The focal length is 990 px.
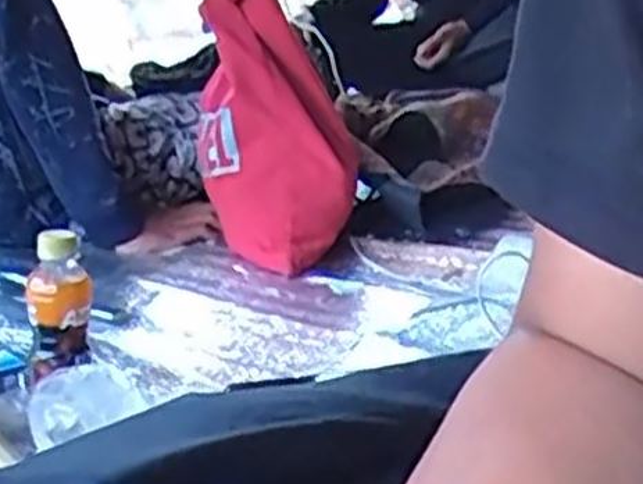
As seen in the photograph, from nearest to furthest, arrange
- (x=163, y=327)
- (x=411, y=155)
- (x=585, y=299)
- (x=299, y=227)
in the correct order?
(x=585, y=299) < (x=163, y=327) < (x=299, y=227) < (x=411, y=155)

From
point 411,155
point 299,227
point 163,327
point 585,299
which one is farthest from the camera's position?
point 411,155

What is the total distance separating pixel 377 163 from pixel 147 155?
0.304 metres

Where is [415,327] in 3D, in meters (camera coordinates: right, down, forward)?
(0.094, 0.085, 0.985)

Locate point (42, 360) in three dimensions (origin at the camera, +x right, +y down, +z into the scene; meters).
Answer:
(-0.221, 0.094, 0.786)

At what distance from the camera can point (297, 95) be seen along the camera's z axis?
1.197 meters

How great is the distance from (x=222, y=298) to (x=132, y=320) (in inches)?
4.16

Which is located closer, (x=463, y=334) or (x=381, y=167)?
(x=463, y=334)

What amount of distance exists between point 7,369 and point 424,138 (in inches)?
28.65

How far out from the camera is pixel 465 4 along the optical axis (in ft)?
7.211

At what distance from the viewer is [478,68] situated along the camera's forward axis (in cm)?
211.1

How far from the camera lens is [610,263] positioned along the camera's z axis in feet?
1.032

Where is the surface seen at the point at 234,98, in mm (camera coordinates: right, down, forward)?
(-107, -175, 1218)

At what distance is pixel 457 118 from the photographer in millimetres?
1451

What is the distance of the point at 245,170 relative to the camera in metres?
1.196

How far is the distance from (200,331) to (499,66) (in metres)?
1.316

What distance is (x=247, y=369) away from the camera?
0.904 meters

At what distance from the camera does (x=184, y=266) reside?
1231mm

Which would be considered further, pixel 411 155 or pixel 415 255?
pixel 411 155

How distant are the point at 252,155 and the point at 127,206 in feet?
0.682

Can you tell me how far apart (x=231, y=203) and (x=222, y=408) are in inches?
32.23

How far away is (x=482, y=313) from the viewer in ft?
3.282

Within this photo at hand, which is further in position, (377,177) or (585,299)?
(377,177)
